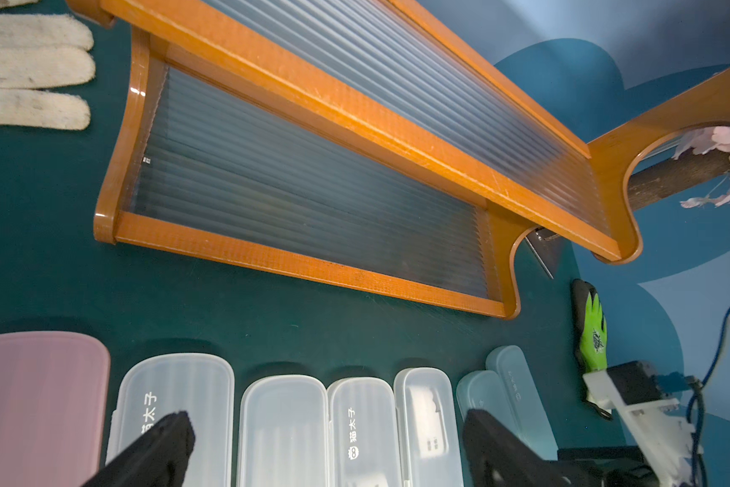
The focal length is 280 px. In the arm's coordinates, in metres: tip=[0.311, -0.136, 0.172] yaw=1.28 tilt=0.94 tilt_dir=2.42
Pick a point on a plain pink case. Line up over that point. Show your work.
Plain pink case: pixel (42, 371)
Going straight down, the gripper lands at: (233, 390)
Gap right in the image ~ -0.112 m
Gap up in the image ~ 0.014 m
Image right, in the arm's axes = (cos(yaw), sin(yaw)) = (cos(1.28), sin(1.28)) = (0.287, 0.958)
Image up, in the arm's axes = (-sin(yaw), cos(yaw)) = (-0.958, 0.287)
Move = gap right * image right + gap up * image up = -0.112 * (0.287, 0.958) + 0.014 * (-0.958, 0.287) = (-0.046, -0.103) m
Target = tip + move = (0.311, -0.136) + (-0.046, -0.103) = (0.265, -0.239) m
Distance to move = sqrt((-0.046)**2 + (-0.103)**2) = 0.113 m
Lined up to begin with (within 0.02 m)? 0.113 >= 0.02, so no
